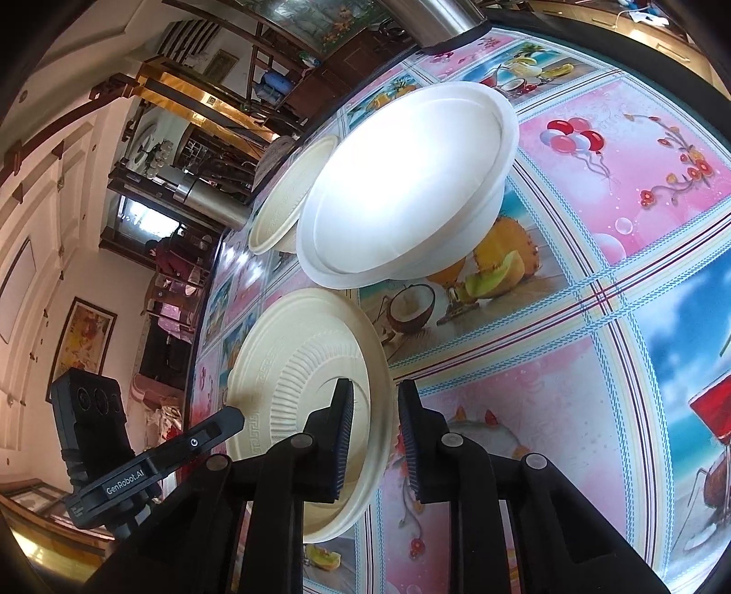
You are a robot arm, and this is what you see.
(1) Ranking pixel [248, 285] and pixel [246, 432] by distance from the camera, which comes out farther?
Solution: pixel [248, 285]
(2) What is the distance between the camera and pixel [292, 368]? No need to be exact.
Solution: 19cm
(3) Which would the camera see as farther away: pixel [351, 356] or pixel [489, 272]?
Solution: pixel [351, 356]
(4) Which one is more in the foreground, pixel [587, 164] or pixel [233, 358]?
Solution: pixel [587, 164]
